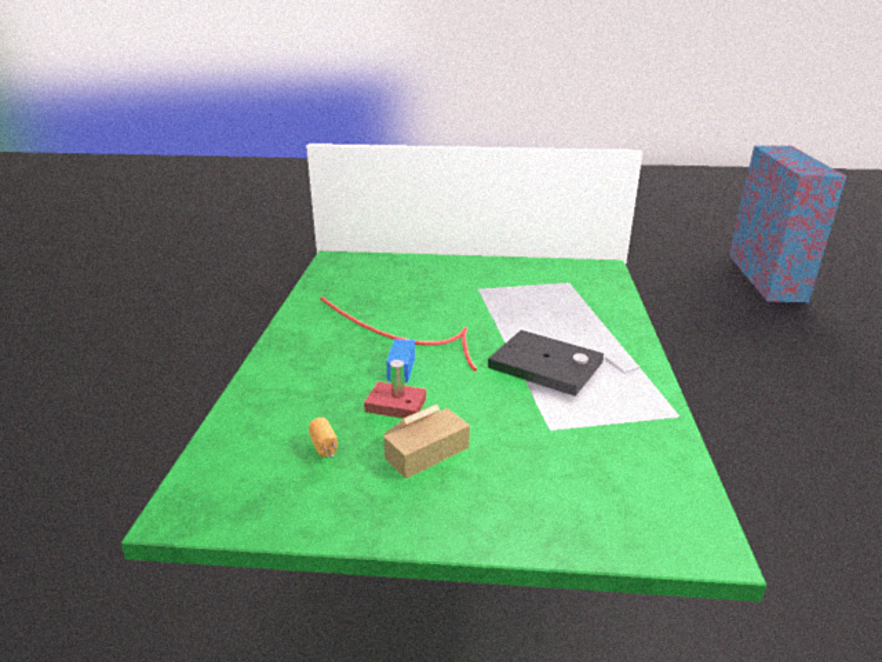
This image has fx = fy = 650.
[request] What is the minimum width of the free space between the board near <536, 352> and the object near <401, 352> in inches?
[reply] 5.0 inches
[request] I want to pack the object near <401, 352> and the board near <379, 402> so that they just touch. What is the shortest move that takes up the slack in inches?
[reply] 1.2 inches
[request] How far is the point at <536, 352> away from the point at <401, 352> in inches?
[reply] 9.0 inches
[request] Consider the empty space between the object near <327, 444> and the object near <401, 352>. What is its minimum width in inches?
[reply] 6.4 inches
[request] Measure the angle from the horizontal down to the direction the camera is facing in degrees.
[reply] 28°
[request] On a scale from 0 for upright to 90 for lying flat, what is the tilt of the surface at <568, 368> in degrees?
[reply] 89°
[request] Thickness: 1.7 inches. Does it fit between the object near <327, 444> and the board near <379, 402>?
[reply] yes
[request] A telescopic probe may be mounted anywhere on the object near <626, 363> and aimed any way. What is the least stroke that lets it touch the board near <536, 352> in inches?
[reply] 0.3 inches
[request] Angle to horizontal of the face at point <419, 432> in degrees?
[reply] 0°
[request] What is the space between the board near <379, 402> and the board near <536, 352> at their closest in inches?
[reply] 5.3 inches
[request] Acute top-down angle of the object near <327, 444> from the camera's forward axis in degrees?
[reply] 26°
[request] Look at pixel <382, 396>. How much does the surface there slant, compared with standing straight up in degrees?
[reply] 90°
